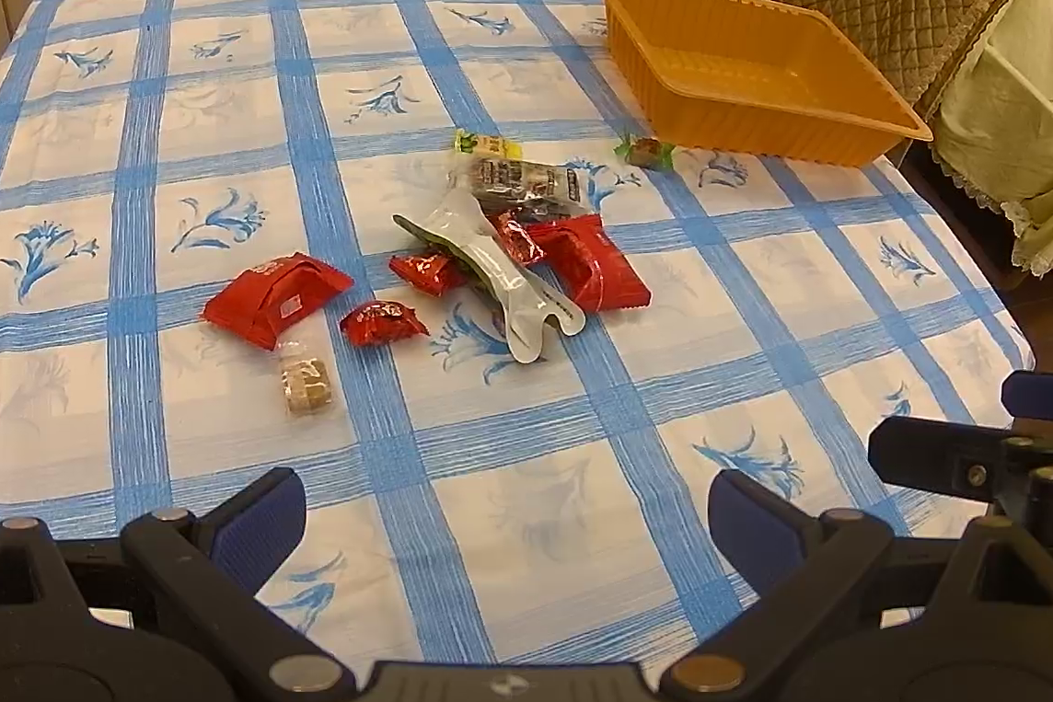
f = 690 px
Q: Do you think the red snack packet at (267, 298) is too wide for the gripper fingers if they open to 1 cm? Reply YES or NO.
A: YES.
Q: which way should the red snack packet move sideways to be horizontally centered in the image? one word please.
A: Right.
